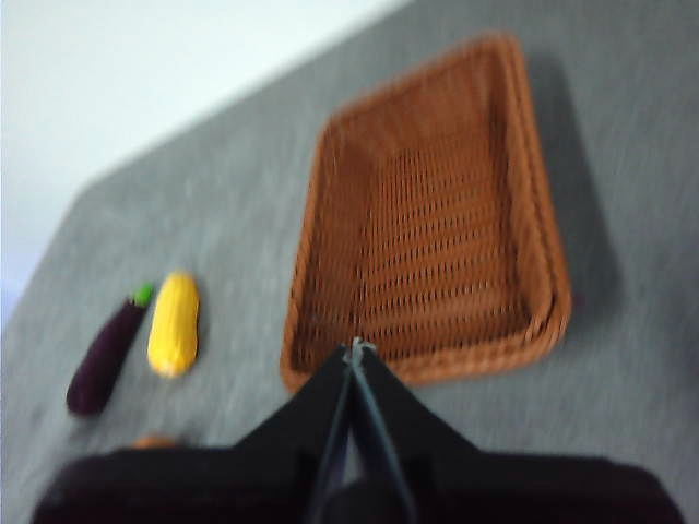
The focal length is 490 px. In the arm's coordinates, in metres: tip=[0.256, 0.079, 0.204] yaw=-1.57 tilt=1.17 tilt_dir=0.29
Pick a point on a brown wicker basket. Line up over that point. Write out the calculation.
Brown wicker basket: at (430, 255)
Where the gripper would land: (561, 514)
Offset right in the image ≈ -0.044 m
Offset up in the image ≈ 0.180 m
Image right, in the arm's axes = (cos(yaw), sin(yaw)) = (cos(-1.57), sin(-1.57)) = (0.001, -1.000)
Image up, in the arm's axes = (-sin(yaw), cos(yaw)) = (1.000, 0.001)
Move = offset right * image right + offset up * image up = -0.044 * (0.001, -1.000) + 0.180 * (1.000, 0.001) = (0.180, 0.044) m
Target = tip + move = (0.256, 0.079) + (0.180, 0.044) = (0.436, 0.123) m
Distance to move = sqrt(0.180^2 + 0.044^2) = 0.185 m
Lined up already (within 0.02 m)? 0.185 >= 0.02, so no
